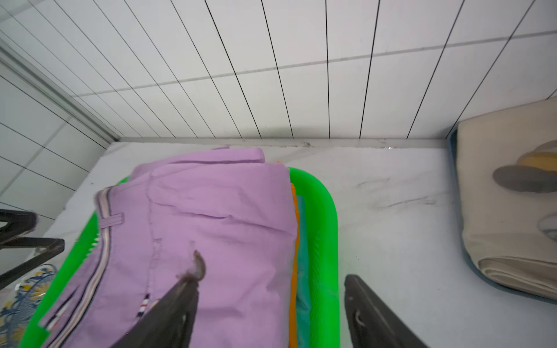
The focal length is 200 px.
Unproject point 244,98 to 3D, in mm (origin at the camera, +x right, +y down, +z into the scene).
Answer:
(-55, -135, 373)

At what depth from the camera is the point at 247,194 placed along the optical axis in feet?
0.726

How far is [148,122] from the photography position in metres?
0.525

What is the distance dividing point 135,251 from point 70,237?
0.389 metres

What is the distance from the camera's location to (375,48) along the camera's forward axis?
254 mm

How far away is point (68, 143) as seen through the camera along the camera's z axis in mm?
547

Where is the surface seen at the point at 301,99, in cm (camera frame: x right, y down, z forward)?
(5.0, -12.3, 34.2)

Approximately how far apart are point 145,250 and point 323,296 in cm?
20.2

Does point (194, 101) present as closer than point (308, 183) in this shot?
No

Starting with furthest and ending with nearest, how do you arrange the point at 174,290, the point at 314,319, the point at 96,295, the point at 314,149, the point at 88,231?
1. the point at 314,149
2. the point at 88,231
3. the point at 96,295
4. the point at 314,319
5. the point at 174,290

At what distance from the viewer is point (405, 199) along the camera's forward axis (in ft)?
0.947

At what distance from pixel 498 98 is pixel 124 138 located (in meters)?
0.864

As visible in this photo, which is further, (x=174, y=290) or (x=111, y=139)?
(x=111, y=139)

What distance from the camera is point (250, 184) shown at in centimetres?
22.3

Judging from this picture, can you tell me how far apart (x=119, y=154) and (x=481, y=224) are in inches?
30.22

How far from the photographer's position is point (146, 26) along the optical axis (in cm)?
31.1

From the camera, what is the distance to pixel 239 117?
16.48 inches
